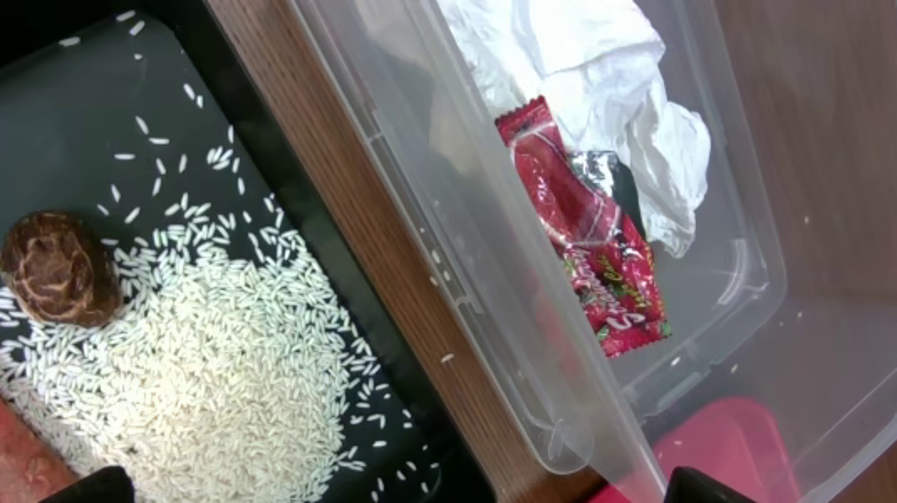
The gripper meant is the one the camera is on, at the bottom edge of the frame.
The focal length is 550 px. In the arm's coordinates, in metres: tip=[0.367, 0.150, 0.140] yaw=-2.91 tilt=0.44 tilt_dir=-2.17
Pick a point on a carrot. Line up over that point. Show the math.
Carrot: pixel (17, 471)
Where the gripper would land: (286, 326)
Error right in the image ≈ -0.099 m
Error up in the image ≈ -0.044 m
Image right, in the arm's axes = (cos(yaw), sin(yaw)) = (cos(-2.91), sin(-2.91)) = (-0.973, -0.230)
Image up, in the arm's axes = (-sin(yaw), cos(yaw)) = (0.230, -0.973)
Move = error right × image right + error up × image up = -0.099 × (-0.973, -0.230) + (-0.044) × (0.230, -0.973) = (0.086, 0.066) m
Target = tip + move = (0.367, 0.150) + (0.086, 0.066) = (0.453, 0.216) m
Length of the move = √(0.086² + 0.066²) = 0.108 m
Lined up before the move (within 0.02 m)? 0.108 ≥ 0.02, so no
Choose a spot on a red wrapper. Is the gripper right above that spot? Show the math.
Red wrapper: pixel (597, 242)
Where the gripper would land: (286, 326)
Error right in the image ≈ 0.129 m
Error up in the image ≈ 0.037 m
Image right, in the arm's axes = (cos(yaw), sin(yaw)) = (cos(-2.91), sin(-2.91)) = (-0.973, -0.230)
Image up, in the arm's axes = (-sin(yaw), cos(yaw)) = (0.230, -0.973)
Move = error right × image right + error up × image up = 0.129 × (-0.973, -0.230) + 0.037 × (0.230, -0.973) = (-0.117, -0.066) m
Target = tip + move = (0.367, 0.150) + (-0.117, -0.066) = (0.250, 0.084) m
Length of the move = √((-0.117)² + (-0.066)²) = 0.134 m
Lined up (within 0.02 m)? 0.134 ≥ 0.02, so no
